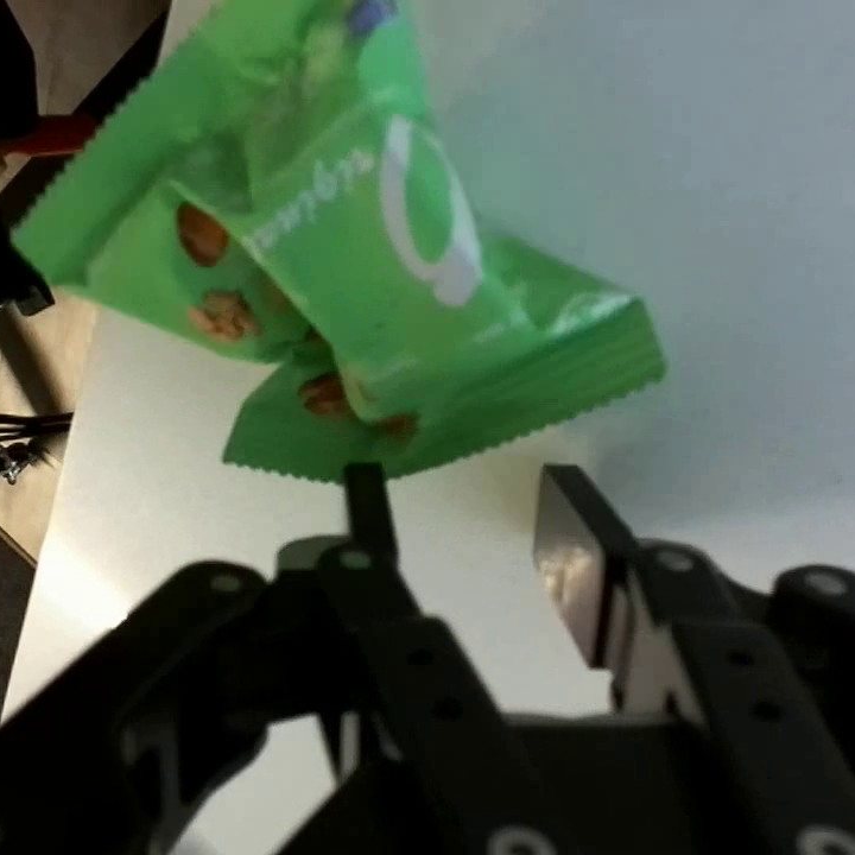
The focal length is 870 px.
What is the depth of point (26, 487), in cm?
181.3
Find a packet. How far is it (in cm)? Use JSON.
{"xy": [353, 274], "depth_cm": 14.2}
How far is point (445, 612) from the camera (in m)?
0.199
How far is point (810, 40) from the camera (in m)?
0.129
